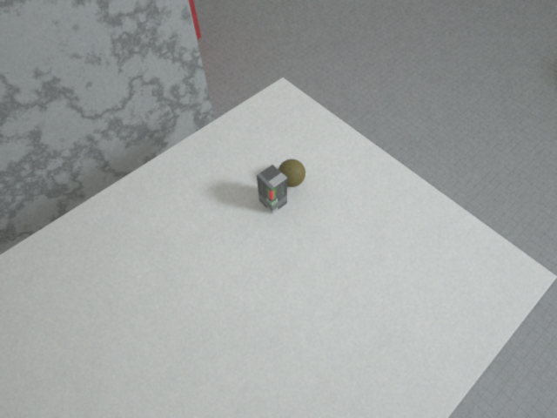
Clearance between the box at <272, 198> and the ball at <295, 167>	1.1 centimeters
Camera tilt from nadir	32 deg
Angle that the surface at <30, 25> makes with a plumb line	0 deg
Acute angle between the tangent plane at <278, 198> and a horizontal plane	90 deg
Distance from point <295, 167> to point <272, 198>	6.3 centimeters
